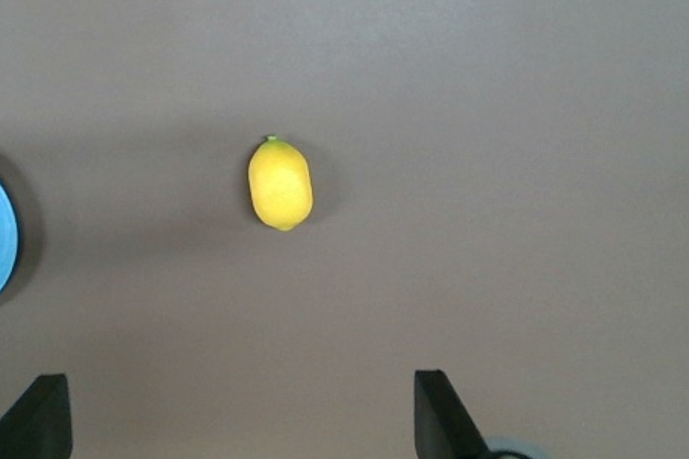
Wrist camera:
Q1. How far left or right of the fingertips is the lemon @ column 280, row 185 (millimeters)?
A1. Right by 13 millimeters

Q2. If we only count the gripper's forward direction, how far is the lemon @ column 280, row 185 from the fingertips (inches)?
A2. 15.3 inches

